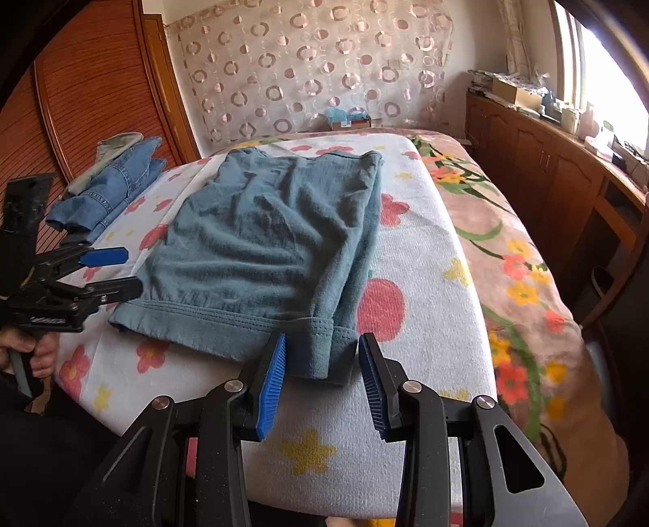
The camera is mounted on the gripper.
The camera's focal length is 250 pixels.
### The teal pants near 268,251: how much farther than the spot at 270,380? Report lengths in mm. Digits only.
96

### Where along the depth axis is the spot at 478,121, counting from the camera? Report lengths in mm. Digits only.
1300

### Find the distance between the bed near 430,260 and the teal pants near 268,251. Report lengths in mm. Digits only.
116

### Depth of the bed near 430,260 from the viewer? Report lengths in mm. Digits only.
167

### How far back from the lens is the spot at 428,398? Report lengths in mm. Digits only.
72

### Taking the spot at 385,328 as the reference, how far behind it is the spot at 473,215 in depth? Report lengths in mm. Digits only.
457

